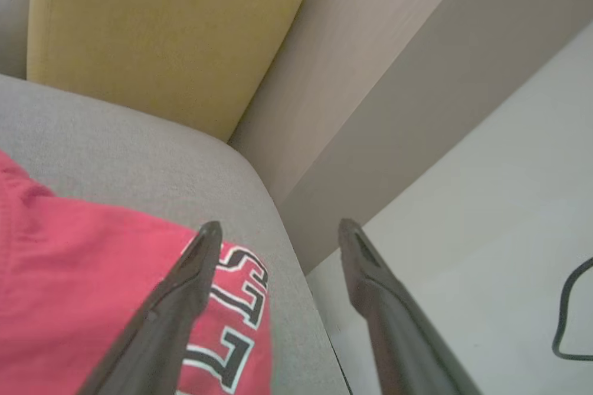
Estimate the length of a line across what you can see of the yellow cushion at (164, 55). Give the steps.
Physical size ≈ 33.0 cm
Edge pixels: (28, 55), (274, 55)
Size in the image = 274 − 28 = 246 px
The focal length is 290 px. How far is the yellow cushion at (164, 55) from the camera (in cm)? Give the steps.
Depth = focal length × physical size ÷ size in the image = 290 × 33.0 ÷ 246 = 38.9 cm
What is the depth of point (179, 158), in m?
0.323
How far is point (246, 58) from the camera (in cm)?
42.0
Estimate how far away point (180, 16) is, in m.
0.347
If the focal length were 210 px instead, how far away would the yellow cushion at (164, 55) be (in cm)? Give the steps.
Depth = focal length × physical size ÷ size in the image = 210 × 33.0 ÷ 246 = 28.2 cm
